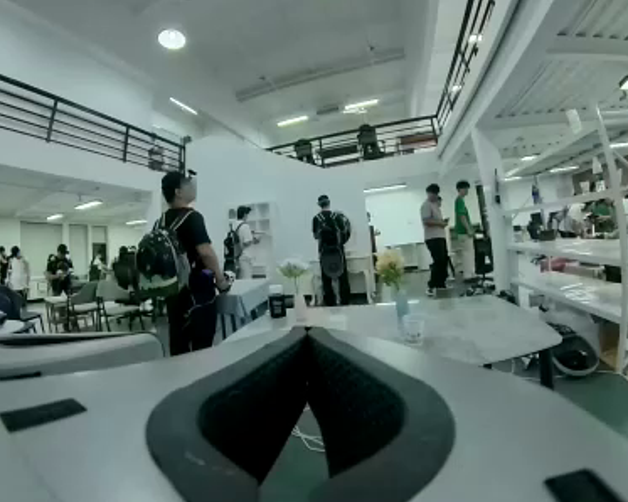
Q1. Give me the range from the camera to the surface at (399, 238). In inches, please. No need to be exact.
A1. 234 inches

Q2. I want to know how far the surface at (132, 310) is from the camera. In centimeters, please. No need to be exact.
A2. 319 centimeters

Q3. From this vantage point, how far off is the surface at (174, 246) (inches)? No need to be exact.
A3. 59 inches

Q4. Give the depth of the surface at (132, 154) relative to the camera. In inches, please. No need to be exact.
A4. 155 inches

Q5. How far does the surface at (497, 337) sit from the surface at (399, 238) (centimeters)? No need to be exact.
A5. 549 centimeters

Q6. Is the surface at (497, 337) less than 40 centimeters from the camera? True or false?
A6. False

